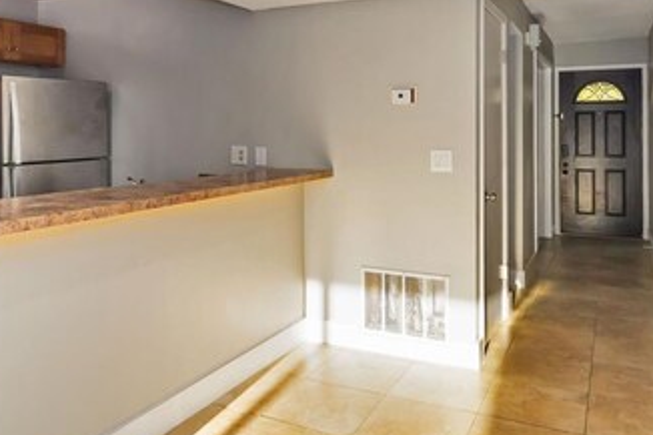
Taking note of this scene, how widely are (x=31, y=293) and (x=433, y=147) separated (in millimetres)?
2192

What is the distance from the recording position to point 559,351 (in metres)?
3.68

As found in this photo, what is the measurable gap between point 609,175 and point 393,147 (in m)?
4.51

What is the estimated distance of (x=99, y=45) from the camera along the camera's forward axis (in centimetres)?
451

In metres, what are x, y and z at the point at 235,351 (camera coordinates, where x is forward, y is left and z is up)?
(3.22, 0.47, -0.68)

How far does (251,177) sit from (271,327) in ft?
3.08

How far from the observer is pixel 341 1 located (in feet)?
11.5

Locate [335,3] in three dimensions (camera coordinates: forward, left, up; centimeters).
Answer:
(355, -5, 130)

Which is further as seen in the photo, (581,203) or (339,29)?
(581,203)

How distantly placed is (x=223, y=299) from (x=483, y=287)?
150 centimetres

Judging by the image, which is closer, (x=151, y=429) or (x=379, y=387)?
(x=151, y=429)

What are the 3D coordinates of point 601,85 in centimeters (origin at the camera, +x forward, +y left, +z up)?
(690, -318, 155)

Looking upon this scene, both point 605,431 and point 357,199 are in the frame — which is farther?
point 357,199

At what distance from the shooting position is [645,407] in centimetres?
296

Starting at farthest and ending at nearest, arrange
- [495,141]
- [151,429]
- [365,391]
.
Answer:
[495,141] → [365,391] → [151,429]

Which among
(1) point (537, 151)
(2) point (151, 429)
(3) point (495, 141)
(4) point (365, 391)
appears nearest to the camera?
(2) point (151, 429)

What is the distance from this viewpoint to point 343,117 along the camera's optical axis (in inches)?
143

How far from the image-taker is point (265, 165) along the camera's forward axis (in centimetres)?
390

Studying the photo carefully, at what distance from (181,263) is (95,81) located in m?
2.37

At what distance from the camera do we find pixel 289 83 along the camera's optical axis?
3.74 m

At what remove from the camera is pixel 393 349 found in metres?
3.68

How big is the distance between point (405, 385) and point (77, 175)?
8.96ft

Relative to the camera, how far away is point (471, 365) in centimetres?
347
